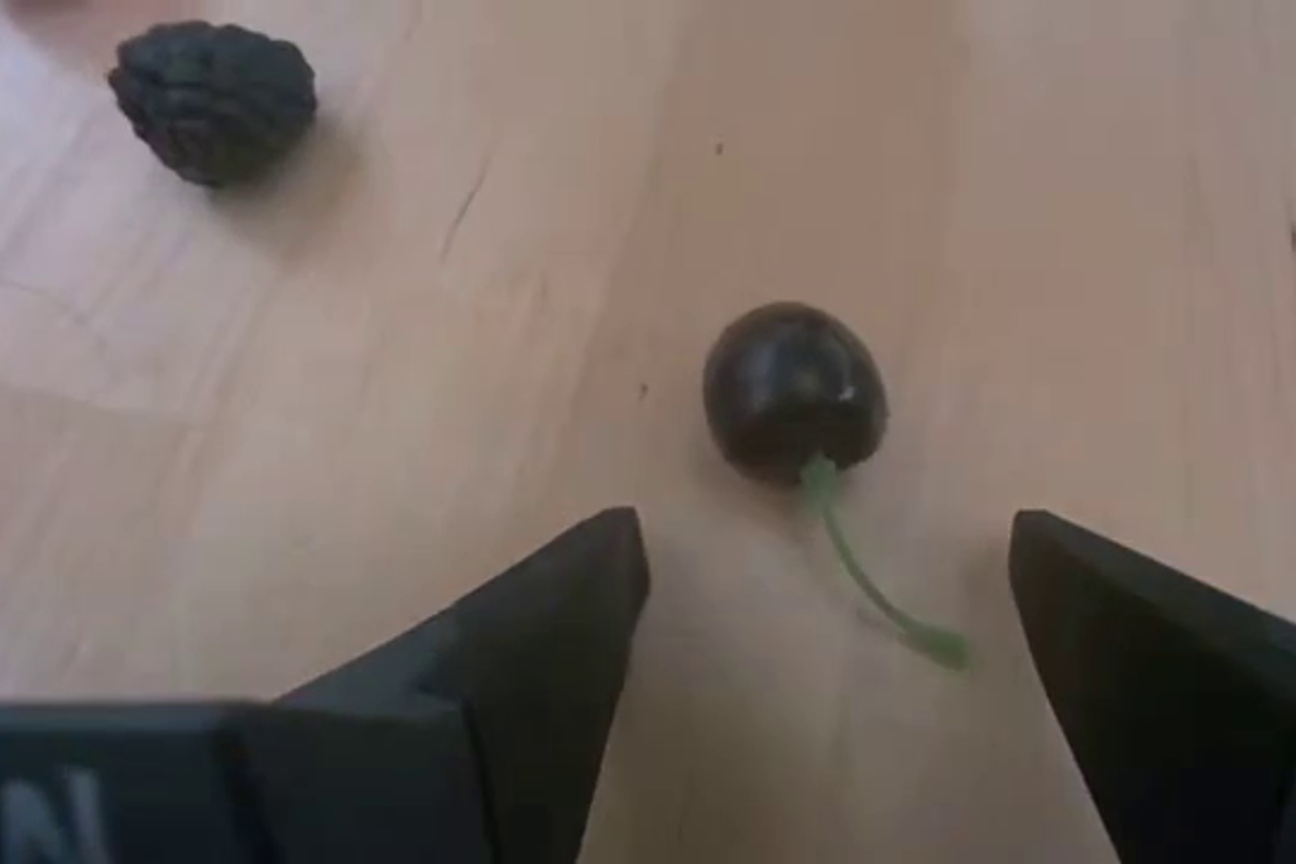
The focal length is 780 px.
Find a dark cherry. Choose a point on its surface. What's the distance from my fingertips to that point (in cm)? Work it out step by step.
Where the fingertips would meet: pixel (811, 557), depth ≈ 10.9 cm
Dark cherry: pixel (795, 390), depth ≈ 9.8 cm
Ahead = object depth - fingertip depth = 9.8 - 10.9 = -1.1 cm
Right of the fingertips ≈ -0.3 cm
Down from the fingertips ≈ -2.3 cm
Total distance = sqrt(ahead^2 + right^2 + down^2) = sqrt((-1.1)^2 + (-0.3)^2 + (-2.3)^2) = 2.6 cm
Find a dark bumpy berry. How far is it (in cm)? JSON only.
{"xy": [212, 102], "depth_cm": 11.4}
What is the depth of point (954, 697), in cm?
10.5
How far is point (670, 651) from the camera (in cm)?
10.4
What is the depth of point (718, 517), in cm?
11.1
